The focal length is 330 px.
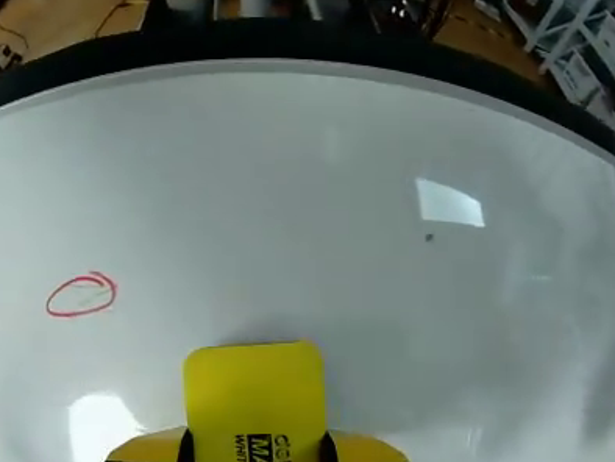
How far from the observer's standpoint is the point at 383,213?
16.1cm

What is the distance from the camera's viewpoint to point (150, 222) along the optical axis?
0.15 metres

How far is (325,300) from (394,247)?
0.141 feet

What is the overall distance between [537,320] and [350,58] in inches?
7.85

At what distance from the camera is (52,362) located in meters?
0.12

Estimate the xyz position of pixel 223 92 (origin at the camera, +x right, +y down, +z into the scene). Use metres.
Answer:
(-0.046, -0.084, 0.181)

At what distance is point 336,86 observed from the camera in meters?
0.19

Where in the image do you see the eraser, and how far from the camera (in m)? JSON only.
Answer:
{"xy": [253, 395], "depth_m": 0.093}

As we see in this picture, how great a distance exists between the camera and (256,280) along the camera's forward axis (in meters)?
0.14

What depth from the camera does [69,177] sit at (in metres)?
0.15

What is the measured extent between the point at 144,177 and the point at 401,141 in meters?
0.14

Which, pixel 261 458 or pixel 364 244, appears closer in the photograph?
pixel 261 458

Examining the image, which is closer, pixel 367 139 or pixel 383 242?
pixel 383 242

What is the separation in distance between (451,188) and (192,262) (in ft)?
0.47

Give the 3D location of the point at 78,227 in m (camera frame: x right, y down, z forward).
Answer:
(-0.118, -0.007, 0.142)

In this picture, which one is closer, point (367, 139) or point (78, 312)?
point (78, 312)

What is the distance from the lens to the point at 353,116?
0.598 feet

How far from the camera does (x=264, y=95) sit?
18.2 centimetres
